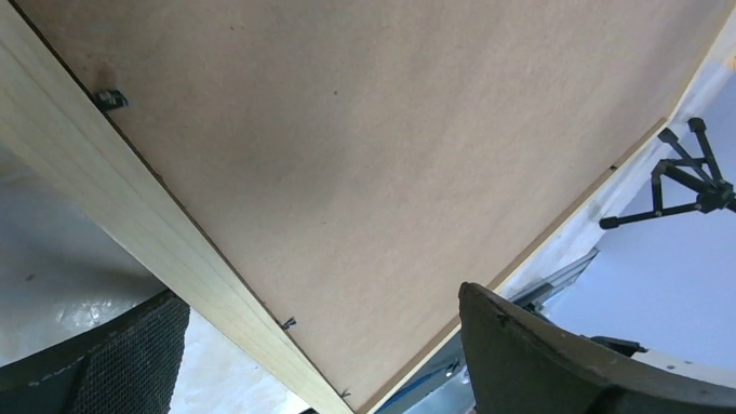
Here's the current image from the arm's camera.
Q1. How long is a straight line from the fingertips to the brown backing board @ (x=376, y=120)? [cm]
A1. about 6.2cm

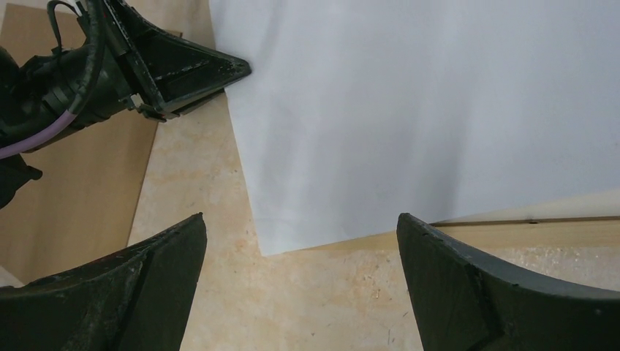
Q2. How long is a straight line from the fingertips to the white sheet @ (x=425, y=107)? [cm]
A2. about 15.3cm

